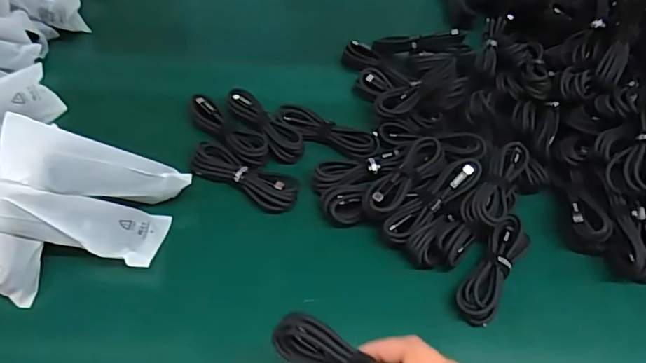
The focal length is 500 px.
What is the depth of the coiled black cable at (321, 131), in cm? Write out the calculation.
Endpoints: (276, 113), (376, 151)
Actual size: about 11.1 cm
Size in pixels = sqrt((376 - 276)^2 + (151 - 113)^2) = 107 px
Distance from the camera = focal length * actual size / size in pixels = 500 * 11.1 / 107 = 51.9 cm
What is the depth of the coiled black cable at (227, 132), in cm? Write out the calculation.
Endpoints: (190, 99), (267, 160)
Actual size: about 9.9 cm
Size in pixels = sqrt((267 - 190)^2 + (160 - 99)^2) = 98 px
Distance from the camera = focal length * actual size / size in pixels = 500 * 9.9 / 98 = 50.5 cm
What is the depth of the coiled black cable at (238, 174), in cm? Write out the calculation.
Endpoints: (192, 155), (295, 202)
Actual size: about 10.8 cm
Size in pixels = sqrt((295 - 192)^2 + (202 - 155)^2) = 113 px
Distance from the camera = focal length * actual size / size in pixels = 500 * 10.8 / 113 = 47.8 cm
